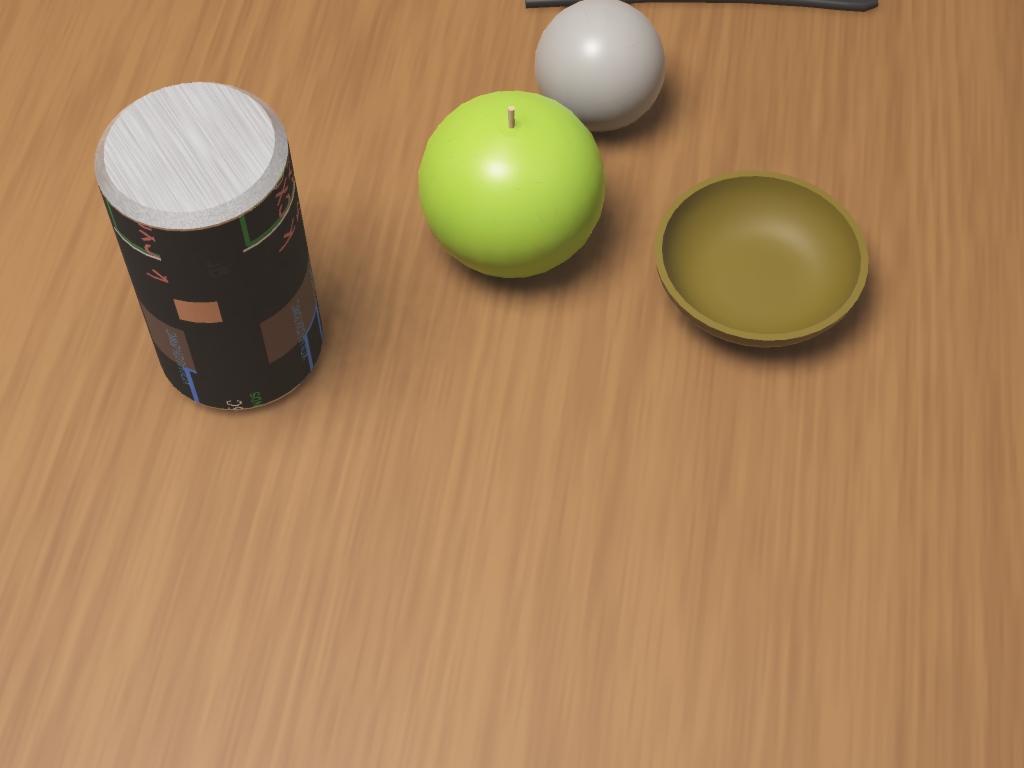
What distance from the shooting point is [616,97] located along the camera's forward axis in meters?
0.66

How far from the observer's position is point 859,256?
63.4cm

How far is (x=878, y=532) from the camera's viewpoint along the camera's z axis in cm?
59.2

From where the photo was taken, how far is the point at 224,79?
0.72 metres

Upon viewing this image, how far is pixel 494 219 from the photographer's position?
607 mm

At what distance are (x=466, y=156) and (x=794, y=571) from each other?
0.657 feet

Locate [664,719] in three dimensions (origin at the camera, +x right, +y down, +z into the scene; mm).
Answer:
(53, 118, 553)

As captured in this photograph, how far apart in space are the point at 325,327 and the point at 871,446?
22.3 cm

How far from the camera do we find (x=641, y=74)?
0.66m

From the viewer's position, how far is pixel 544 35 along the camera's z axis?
673mm

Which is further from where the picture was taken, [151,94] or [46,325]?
[46,325]

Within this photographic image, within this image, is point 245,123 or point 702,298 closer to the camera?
point 245,123

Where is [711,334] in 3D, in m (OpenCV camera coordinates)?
(0.079, -0.020, 0.623)

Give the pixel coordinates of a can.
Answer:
[213, 241]

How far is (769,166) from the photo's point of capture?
68.9 cm

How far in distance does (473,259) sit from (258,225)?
11.4 centimetres

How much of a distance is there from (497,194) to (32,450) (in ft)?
0.68
